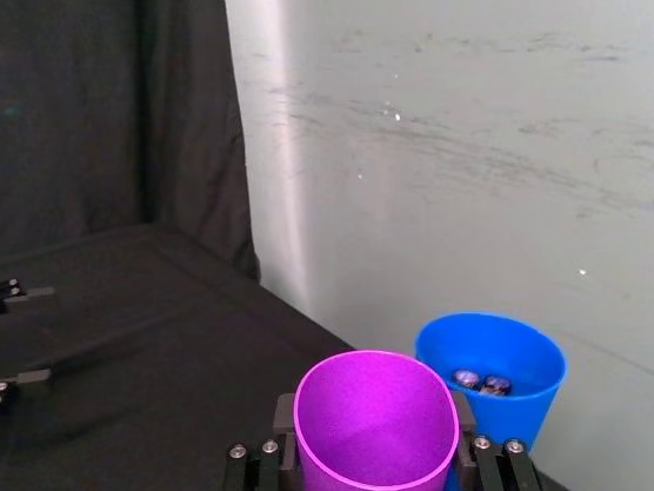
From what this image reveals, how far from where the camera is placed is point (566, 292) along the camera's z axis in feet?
1.876

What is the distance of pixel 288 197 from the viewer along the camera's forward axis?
1.050 metres

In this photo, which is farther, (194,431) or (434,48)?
(434,48)

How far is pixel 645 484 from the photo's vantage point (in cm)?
55.6

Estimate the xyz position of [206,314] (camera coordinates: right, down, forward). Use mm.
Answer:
(-144, 83, 556)

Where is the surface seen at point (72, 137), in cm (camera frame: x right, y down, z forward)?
(-39.1, -16.6, 72.2)

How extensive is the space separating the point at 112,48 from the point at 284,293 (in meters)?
0.686

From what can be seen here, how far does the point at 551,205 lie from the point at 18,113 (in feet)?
2.425

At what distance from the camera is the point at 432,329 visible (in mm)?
218

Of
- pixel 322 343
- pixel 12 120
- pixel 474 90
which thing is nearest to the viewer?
pixel 322 343

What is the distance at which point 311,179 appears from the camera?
95.8 cm

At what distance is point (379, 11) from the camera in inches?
27.34

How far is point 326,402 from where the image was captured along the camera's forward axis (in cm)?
16.4

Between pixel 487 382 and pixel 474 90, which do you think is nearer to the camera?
pixel 487 382

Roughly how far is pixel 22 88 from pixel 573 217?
2.483ft

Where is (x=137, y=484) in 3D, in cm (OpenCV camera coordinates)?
(-14.2, 17.9, 34.2)

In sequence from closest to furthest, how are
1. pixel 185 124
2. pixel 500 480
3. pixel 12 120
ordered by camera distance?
1. pixel 500 480
2. pixel 12 120
3. pixel 185 124

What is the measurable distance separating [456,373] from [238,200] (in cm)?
71.6

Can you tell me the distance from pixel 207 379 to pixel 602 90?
1.647 ft

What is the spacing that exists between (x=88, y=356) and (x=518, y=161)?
54.5cm

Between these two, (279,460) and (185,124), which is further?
(185,124)

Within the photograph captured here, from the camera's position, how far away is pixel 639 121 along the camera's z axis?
462mm

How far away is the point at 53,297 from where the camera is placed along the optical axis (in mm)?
369
